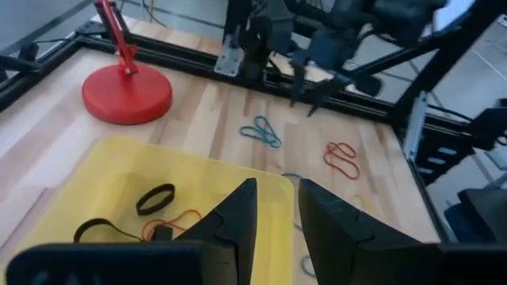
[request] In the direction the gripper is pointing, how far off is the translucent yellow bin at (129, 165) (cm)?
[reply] 23.1 centimetres forward.
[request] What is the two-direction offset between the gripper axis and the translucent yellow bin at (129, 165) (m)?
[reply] Move the gripper 0.189 metres left and 0.096 metres down.
